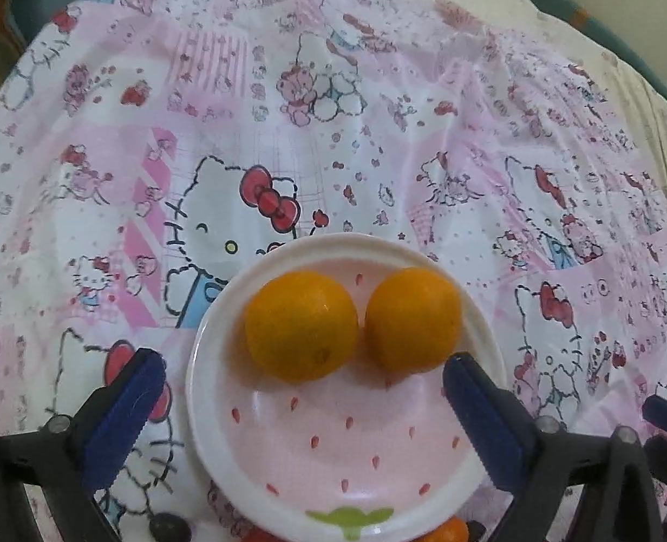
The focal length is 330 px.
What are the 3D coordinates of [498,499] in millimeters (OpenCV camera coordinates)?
(125, 166, 179)

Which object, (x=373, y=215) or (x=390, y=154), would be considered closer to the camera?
(x=373, y=215)

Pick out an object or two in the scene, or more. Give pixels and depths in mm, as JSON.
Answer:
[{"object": "plate", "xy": [214, 398], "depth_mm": 162}]

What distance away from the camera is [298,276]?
0.17m

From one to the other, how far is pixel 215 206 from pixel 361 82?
7.99 inches

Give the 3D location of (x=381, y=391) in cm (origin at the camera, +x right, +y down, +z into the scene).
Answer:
(3.2, 7.7, 20.5)

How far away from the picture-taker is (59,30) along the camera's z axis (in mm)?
165

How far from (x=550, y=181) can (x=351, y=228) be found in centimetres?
27.0

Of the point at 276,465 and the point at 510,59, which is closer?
the point at 276,465

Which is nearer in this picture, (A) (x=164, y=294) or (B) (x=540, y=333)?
(A) (x=164, y=294)

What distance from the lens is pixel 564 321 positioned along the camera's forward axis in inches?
9.66

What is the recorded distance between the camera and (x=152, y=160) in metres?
0.22

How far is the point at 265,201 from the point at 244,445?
165 mm

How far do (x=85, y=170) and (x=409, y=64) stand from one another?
0.38 meters

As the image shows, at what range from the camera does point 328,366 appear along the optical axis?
0.562ft

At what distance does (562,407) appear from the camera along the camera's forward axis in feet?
0.71

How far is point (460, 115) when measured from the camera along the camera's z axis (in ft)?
1.07

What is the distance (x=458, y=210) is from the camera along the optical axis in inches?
10.95
